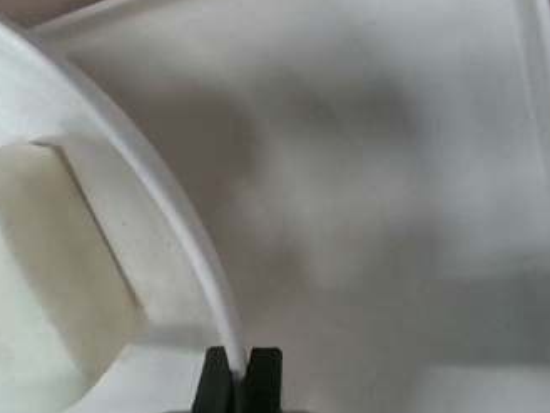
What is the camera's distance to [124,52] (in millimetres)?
216

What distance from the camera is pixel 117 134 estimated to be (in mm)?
138

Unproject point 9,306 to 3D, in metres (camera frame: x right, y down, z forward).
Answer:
(-0.064, 0.024, 0.158)

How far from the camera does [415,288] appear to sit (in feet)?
0.60

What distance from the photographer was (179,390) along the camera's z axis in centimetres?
18.5

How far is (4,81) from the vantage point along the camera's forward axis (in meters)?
0.16

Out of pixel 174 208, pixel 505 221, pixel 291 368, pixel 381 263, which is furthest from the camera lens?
pixel 291 368

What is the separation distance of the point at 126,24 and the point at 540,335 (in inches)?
6.21

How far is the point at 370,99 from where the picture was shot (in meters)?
0.17

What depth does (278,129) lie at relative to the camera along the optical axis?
0.630 feet

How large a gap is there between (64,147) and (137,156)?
0.121ft

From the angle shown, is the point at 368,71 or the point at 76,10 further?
the point at 76,10

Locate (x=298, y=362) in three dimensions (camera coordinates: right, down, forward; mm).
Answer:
(7, 49, 209)

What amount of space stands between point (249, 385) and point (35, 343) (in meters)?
0.06

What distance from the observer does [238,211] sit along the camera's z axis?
0.21 meters

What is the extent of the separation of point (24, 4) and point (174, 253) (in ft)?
0.44

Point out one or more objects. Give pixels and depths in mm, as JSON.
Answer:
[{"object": "bun", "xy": [7, 271], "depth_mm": 155}, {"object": "tray", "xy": [417, 164], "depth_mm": 172}]

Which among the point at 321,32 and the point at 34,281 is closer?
the point at 34,281
